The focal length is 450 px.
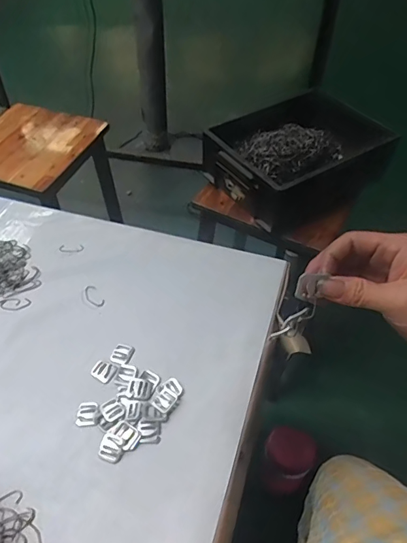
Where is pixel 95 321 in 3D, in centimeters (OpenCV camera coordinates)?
(-13.7, 6.3, 55.6)

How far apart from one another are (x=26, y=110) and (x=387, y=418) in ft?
4.208

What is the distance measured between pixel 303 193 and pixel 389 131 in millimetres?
270

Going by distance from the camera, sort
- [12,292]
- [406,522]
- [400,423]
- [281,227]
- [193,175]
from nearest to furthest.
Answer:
[406,522]
[12,292]
[281,227]
[400,423]
[193,175]

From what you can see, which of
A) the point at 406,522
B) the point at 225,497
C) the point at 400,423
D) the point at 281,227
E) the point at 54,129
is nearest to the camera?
the point at 225,497

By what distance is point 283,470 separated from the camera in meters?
0.986

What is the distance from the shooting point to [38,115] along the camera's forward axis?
1.156m

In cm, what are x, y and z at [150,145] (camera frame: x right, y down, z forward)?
(-24.2, -57.2, 205.7)

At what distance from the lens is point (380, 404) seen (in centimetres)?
124.0

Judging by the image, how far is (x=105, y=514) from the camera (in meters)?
0.409

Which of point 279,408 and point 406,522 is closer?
point 406,522

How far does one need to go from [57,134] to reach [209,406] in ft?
2.754

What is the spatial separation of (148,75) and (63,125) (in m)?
0.863

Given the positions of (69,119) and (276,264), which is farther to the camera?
(69,119)

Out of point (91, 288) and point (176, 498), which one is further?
point (91, 288)

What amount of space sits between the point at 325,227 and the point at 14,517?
0.688 meters

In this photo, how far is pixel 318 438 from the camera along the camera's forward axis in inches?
51.20

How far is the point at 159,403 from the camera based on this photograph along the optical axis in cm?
48.1

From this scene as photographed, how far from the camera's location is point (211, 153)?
916mm

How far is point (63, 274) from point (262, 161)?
1.564 feet

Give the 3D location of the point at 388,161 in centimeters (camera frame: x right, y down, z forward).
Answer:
(41.7, -24.8, 104.1)

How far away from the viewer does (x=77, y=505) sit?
414mm

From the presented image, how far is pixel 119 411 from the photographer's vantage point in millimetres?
472
